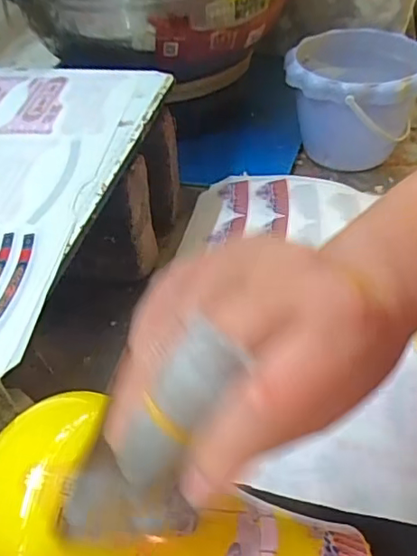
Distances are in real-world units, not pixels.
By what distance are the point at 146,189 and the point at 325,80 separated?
0.223 m

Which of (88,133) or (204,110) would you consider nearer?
(88,133)

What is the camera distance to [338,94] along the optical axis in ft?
1.870

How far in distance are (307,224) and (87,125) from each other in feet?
0.796

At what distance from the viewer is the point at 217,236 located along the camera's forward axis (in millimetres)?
575

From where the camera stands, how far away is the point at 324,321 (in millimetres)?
169

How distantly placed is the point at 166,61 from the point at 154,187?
0.481 feet

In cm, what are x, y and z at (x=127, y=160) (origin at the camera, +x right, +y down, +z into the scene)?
(-6.6, -9.5, 45.0)

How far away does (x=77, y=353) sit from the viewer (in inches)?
18.13

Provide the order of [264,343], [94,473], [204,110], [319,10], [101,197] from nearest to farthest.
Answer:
[264,343], [94,473], [101,197], [204,110], [319,10]

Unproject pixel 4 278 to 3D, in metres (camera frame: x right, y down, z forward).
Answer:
(-0.128, 0.001, 0.338)

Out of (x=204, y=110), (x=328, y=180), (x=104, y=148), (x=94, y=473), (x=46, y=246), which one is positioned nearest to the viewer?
(x=94, y=473)

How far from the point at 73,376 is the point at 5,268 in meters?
0.131

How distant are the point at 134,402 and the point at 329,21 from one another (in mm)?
852

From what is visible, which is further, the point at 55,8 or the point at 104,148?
the point at 55,8

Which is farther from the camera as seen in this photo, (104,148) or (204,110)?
(204,110)

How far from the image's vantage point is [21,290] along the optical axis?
1.086ft

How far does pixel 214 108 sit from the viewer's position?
723mm

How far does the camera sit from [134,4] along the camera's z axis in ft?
1.771

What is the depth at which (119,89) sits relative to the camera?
1.730ft

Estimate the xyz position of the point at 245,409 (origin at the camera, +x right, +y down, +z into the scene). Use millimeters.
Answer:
(11, 39, 157)

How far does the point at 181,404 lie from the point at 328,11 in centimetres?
84.3

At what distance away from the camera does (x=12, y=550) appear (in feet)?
0.613
